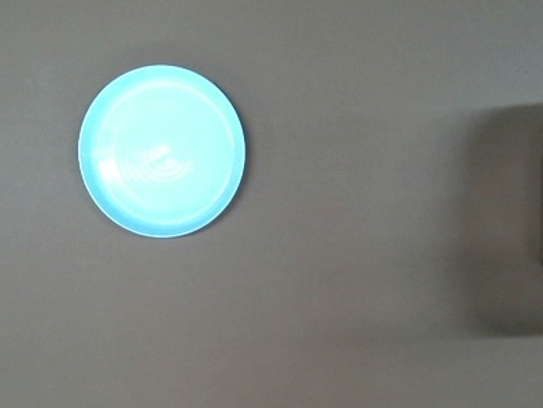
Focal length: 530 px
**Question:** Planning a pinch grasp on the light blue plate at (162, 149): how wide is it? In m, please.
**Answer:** Approximately 0.184 metres.

